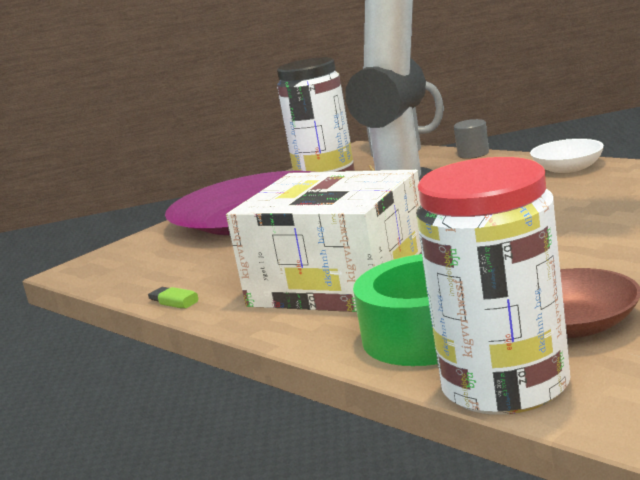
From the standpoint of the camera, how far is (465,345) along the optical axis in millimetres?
629

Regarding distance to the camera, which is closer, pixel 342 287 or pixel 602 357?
pixel 602 357

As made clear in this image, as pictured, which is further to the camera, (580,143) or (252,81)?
(252,81)

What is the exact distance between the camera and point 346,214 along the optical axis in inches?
31.80

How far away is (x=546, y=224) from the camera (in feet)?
2.00

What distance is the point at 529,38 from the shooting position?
4.59 meters

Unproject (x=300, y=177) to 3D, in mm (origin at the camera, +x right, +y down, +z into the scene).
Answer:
(-19, -60, 936)

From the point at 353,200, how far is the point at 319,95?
37.4 centimetres

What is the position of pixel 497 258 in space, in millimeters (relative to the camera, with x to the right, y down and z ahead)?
(109, 11, 600)

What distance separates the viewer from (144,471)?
7.651ft

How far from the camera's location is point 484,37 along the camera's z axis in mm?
4561

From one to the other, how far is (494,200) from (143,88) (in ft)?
13.18

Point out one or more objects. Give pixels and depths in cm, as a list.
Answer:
- plug (174, 297): 91.7 cm
- cylinder (471, 138): 122.0 cm

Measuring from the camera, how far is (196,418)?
2537 mm

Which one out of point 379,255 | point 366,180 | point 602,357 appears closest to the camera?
point 602,357

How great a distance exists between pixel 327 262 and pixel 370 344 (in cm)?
10.9

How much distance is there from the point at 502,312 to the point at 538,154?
56.4cm

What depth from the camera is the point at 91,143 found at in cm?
449.8
